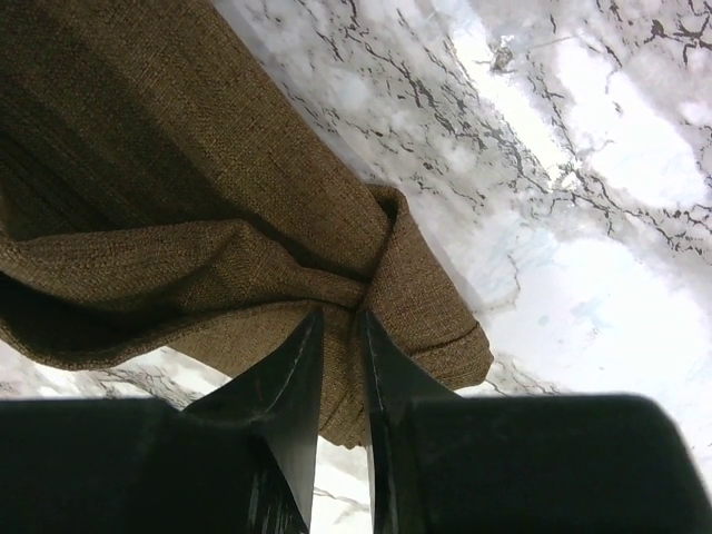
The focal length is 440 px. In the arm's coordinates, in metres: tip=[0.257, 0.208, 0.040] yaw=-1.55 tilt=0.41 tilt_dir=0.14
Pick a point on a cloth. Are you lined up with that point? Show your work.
Cloth: at (176, 211)
Spot straight below the gripper: (343, 312)
Offset right in the picture: about -0.055 m
Offset up in the picture: about 0.037 m
Picture right, in the arm's axes = (cos(yaw), sin(yaw)) = (cos(-1.55), sin(-1.55)) = (0.021, -1.000)
Picture up, in the arm's axes = (-sin(yaw), cos(yaw)) = (1.000, 0.021)
Move = offset right * picture right + offset up * picture up = -0.055 * (0.021, -1.000) + 0.037 * (1.000, 0.021) = (0.036, 0.056) m
Target = tip + move = (0.257, 0.208) + (0.036, 0.056) = (0.293, 0.264) m
Distance to move = sqrt(0.036^2 + 0.056^2) = 0.067 m
Lined up (within 0.02 m)? 0.067 >= 0.02, so no
